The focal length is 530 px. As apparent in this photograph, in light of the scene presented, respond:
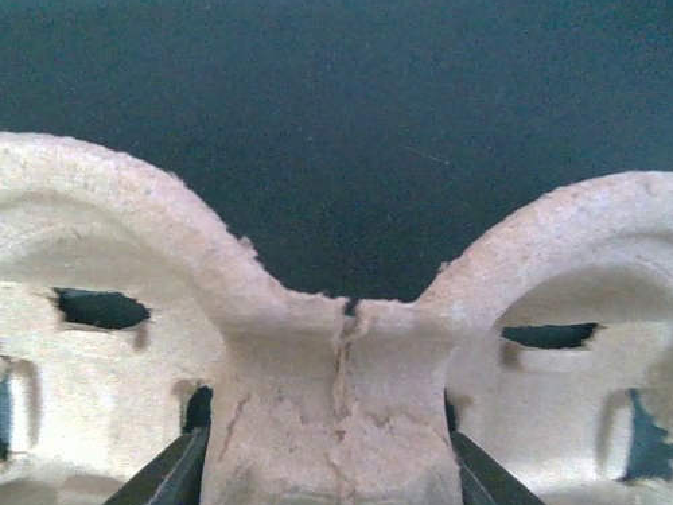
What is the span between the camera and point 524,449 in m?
0.117

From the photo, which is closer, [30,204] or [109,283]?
[30,204]

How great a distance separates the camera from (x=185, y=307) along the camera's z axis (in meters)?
0.108

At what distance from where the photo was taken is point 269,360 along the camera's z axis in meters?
0.075

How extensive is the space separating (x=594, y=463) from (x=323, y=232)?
0.266 feet

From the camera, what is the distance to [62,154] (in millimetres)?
69

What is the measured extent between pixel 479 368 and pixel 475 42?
7.1 cm

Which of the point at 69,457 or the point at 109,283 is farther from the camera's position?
the point at 69,457

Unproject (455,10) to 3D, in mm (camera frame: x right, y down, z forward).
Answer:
(26, -53, 119)

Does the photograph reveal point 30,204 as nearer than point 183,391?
Yes

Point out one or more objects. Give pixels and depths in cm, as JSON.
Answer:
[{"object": "pulp cup carrier", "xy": [339, 411], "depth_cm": 7.3}]

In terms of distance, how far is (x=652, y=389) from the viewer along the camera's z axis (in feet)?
0.382

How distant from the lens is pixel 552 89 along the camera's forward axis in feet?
0.397

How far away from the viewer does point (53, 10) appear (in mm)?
113

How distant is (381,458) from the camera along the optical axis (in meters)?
0.069

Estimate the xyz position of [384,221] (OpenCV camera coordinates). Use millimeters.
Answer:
(11, -7, 121)

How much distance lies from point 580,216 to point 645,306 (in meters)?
0.034

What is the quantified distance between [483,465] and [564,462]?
56 millimetres
